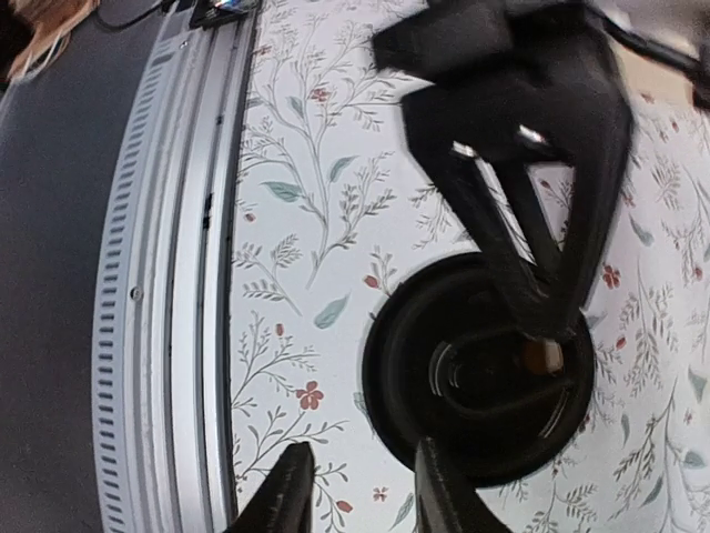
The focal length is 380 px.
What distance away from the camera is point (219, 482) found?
8.94 inches

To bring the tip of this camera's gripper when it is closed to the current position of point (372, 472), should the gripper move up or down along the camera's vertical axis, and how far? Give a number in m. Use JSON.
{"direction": "down", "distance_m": 0.082}

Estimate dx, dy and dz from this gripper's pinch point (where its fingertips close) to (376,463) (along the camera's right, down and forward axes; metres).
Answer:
(0.012, 0.076, 0.127)

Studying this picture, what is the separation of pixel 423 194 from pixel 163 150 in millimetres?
234

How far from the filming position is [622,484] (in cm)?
19.1

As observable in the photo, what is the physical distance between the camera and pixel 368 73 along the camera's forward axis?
0.299 metres

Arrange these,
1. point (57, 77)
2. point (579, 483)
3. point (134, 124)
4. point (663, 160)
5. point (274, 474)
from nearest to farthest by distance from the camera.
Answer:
point (274, 474) → point (579, 483) → point (663, 160) → point (134, 124) → point (57, 77)

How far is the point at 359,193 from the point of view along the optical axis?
0.270 meters

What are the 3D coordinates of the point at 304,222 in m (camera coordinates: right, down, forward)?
(-0.037, -0.029, 0.269)

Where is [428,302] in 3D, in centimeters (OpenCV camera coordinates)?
(2.4, 1.3, 12.3)

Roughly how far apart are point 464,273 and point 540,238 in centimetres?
4.3

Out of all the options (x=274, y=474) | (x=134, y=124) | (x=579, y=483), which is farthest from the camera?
(x=134, y=124)

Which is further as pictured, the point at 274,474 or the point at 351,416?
the point at 351,416

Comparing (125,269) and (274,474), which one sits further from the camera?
(125,269)

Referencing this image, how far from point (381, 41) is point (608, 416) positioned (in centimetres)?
26.2

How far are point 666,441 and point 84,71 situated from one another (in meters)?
0.730

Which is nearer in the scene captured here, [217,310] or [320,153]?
[217,310]

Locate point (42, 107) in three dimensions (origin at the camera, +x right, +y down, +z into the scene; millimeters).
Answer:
(-438, -218, 369)

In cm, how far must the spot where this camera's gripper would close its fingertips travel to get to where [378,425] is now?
2.9

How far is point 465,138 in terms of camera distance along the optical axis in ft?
0.327

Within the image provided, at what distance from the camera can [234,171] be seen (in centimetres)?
28.9

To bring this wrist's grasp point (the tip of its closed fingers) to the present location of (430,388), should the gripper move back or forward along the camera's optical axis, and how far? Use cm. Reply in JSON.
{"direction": "forward", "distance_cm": 2.5}

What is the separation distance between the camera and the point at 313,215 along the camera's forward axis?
27.0 cm

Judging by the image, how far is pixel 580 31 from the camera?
0.237 ft

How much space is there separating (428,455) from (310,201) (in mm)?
217

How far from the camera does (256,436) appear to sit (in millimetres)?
234

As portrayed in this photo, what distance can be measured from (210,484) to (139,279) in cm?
17.0
